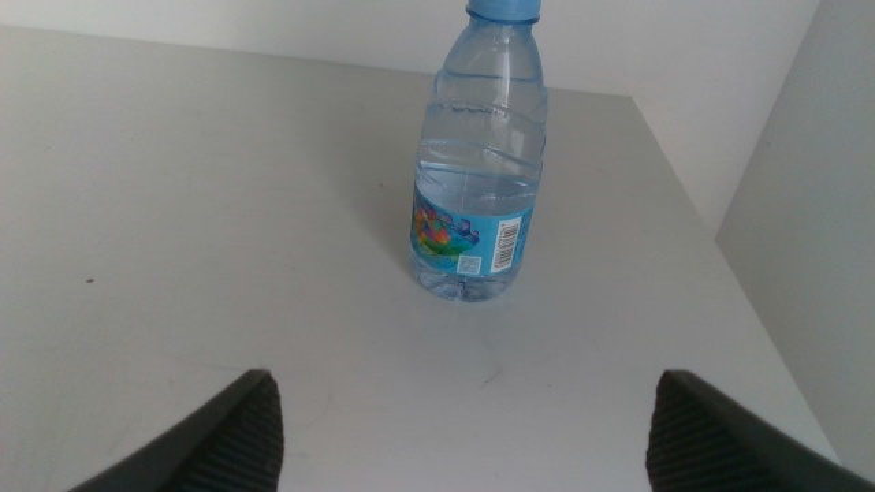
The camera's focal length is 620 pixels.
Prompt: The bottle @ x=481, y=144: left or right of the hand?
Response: Right.

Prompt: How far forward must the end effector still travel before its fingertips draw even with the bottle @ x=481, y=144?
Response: 18.7 cm.

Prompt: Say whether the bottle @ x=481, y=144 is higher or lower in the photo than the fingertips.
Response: Higher.

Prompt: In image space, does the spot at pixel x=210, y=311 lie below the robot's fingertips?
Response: No.

